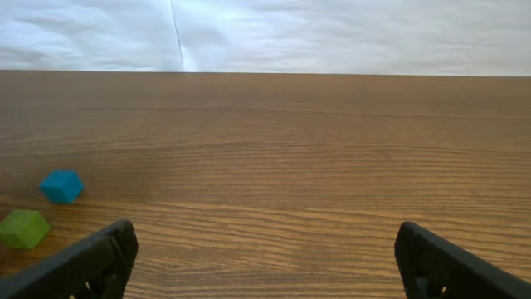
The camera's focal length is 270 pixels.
Centering the tool tip on the blue cube at column 61, row 185 calls for a sideways translation of twenty-three centimetres left.
The straight-line distance between the gripper tips and the green cube at column 23, row 228 is twenty-seven centimetres.
The blue cube at column 61, row 185 lies ahead of the gripper tips, along the gripper axis, by seventeen centimetres.
